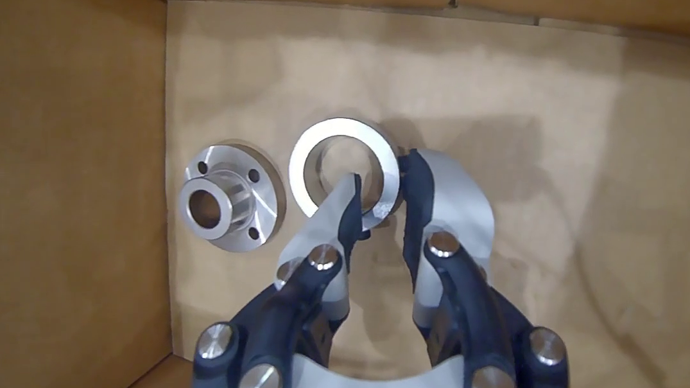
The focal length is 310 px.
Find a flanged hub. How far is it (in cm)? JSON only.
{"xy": [233, 194], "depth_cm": 14.1}
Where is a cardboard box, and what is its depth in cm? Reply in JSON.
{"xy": [567, 140], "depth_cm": 11.9}
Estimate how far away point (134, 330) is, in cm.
16.9
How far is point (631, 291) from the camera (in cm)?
12.4
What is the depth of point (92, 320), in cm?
14.4
